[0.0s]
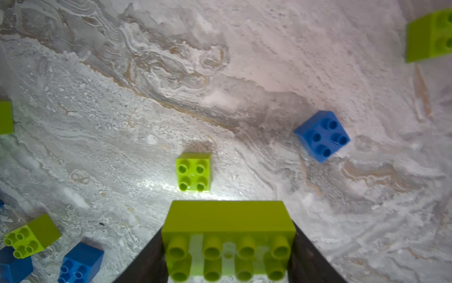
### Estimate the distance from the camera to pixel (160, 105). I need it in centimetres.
15.9 cm

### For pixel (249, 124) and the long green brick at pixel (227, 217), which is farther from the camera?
pixel (249, 124)

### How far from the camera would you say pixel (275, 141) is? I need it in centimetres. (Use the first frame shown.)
16.2 cm

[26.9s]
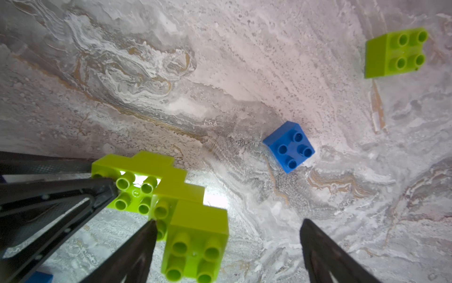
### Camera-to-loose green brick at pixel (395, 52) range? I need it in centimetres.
13.1 cm

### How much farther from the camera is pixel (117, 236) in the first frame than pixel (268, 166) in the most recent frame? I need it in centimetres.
2.6 cm

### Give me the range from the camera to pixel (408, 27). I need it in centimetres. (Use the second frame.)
14.7 cm

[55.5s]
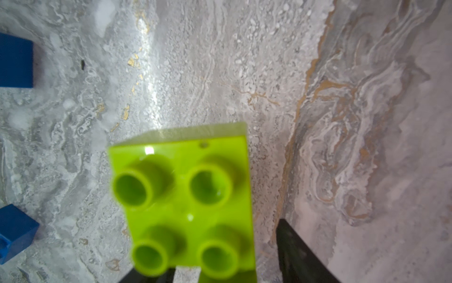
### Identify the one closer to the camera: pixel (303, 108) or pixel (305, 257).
pixel (305, 257)

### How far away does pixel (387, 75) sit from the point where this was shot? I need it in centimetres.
9.5 cm

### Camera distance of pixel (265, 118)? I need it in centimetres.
10.7 cm

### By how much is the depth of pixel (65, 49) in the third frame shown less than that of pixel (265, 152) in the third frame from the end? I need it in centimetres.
5.4 cm

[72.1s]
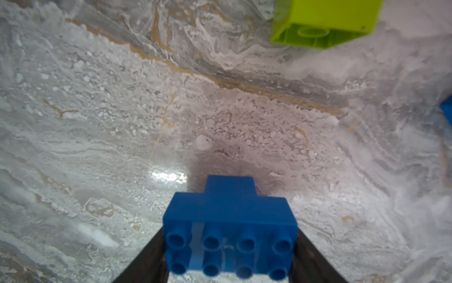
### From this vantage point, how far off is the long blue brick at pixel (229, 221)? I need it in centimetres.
7.3 cm

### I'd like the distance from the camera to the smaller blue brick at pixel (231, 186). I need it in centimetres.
10.0 cm

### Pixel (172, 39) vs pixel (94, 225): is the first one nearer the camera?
yes

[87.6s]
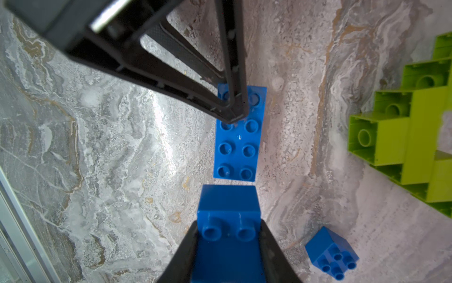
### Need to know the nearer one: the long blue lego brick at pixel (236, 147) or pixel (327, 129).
the long blue lego brick at pixel (236, 147)

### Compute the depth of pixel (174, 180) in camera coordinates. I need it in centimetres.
16.7 cm

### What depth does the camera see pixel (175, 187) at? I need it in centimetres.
16.9 cm

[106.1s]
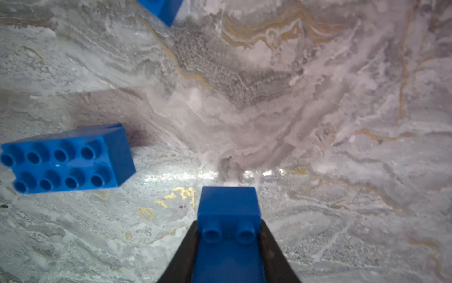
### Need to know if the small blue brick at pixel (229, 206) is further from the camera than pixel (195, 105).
no

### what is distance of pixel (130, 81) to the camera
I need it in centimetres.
11.7 cm

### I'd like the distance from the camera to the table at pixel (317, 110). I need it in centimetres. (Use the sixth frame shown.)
11.8 cm

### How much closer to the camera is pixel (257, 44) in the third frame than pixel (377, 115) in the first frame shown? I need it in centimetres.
5.6 cm

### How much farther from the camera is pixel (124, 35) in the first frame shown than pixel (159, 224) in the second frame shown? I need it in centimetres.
5.1 cm

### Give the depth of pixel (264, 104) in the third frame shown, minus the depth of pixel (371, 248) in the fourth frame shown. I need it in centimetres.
-2.3 cm

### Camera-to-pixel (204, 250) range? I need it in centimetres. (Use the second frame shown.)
8.0 cm

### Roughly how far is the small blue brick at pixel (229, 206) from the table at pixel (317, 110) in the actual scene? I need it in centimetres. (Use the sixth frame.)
9.2 cm

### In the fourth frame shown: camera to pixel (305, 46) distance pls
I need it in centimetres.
8.6 cm

